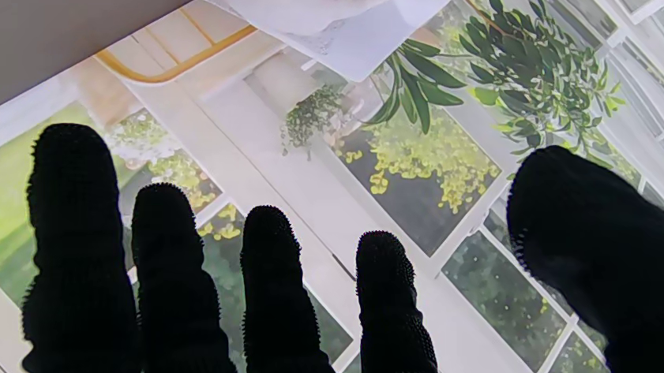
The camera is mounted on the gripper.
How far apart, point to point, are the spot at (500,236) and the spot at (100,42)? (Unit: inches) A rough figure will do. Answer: 21 inches
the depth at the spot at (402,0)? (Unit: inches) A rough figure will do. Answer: 25 inches
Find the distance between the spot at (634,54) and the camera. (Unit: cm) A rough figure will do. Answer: 85 centimetres
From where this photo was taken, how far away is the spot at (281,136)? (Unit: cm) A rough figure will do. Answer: 50 centimetres
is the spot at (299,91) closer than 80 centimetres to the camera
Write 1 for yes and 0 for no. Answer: 1
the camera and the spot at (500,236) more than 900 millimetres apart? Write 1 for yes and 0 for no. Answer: 0
